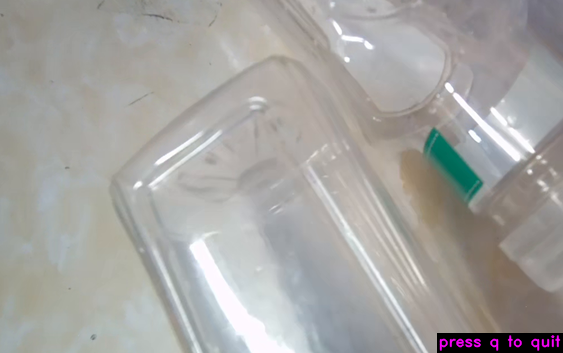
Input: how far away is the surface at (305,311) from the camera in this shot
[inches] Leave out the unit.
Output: 5.0
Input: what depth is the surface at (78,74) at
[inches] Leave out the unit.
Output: 8.5
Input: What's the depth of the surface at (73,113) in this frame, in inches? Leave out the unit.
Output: 8.2
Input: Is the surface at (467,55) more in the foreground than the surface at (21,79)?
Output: Yes
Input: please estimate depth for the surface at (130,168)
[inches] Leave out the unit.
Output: 7.2
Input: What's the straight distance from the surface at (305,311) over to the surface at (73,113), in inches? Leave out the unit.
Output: 5.8
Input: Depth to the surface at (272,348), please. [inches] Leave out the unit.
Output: 5.0
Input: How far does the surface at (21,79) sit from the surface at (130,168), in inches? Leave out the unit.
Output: 3.5
